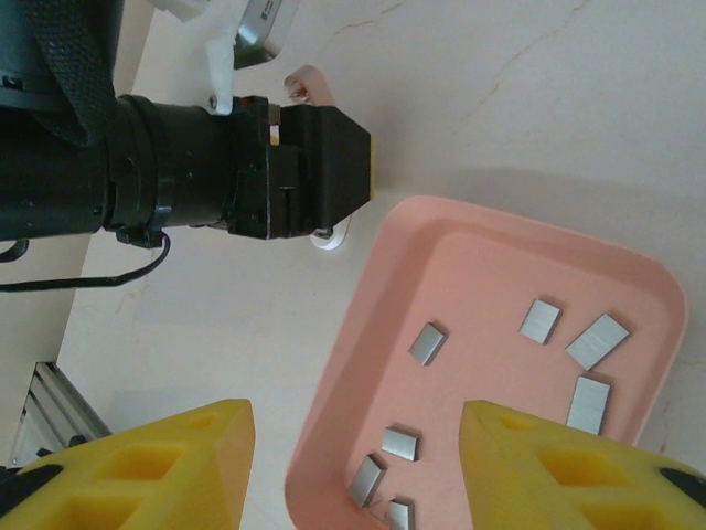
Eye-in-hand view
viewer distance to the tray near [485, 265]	22 centimetres
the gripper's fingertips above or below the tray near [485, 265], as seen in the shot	below
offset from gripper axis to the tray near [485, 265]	right: 7 centimetres / down: 3 centimetres
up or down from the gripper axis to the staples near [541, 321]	down
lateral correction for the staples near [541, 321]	right
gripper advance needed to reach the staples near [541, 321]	10 centimetres
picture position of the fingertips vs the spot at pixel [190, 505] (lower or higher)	higher
